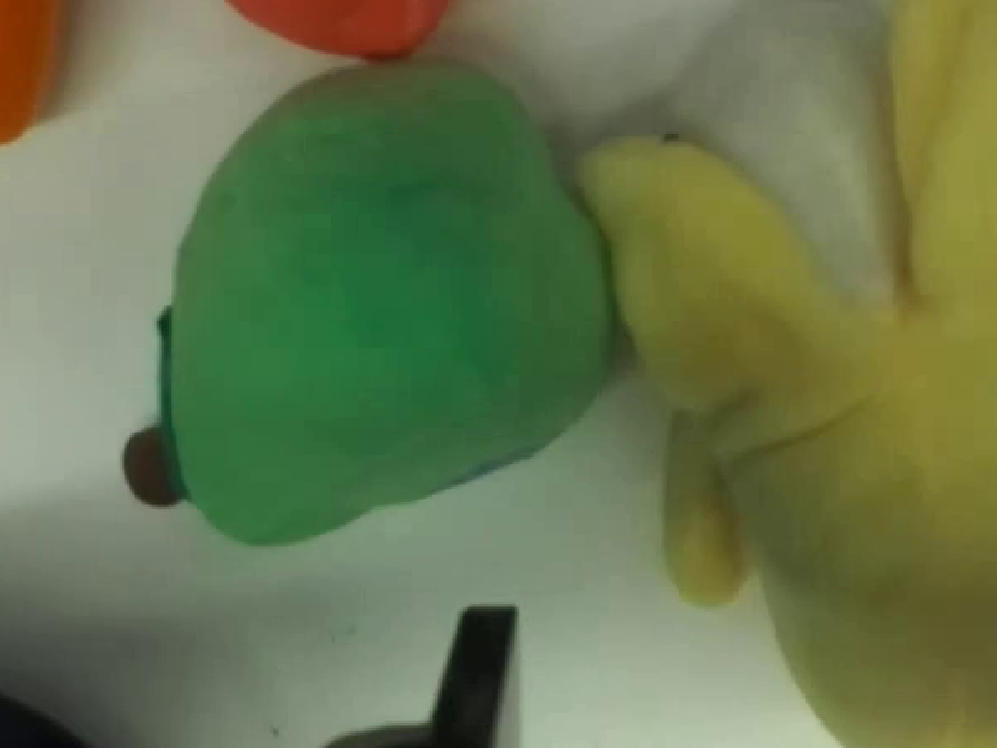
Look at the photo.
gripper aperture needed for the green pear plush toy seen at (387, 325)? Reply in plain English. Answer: The true width of the green pear plush toy seen at (387, 325) is 6.6 centimeters.
